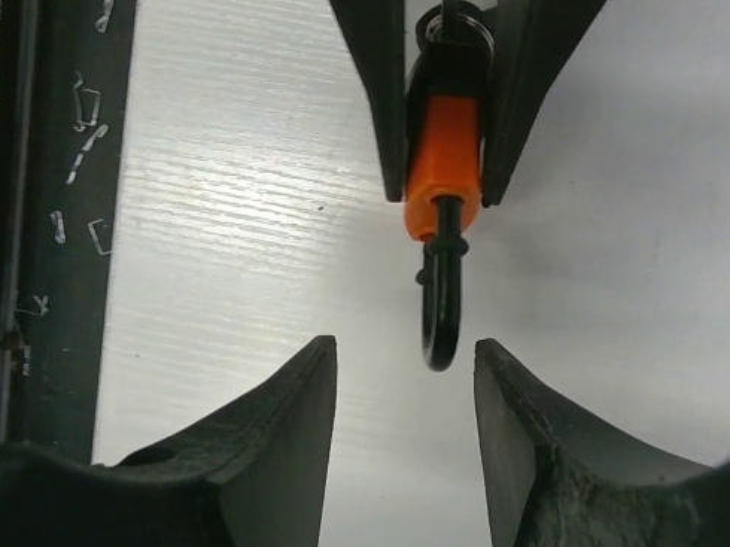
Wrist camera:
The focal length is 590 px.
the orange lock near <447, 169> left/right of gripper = right
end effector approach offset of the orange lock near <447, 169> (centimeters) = 3
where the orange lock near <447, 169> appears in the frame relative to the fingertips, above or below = above
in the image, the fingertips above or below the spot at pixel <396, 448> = above
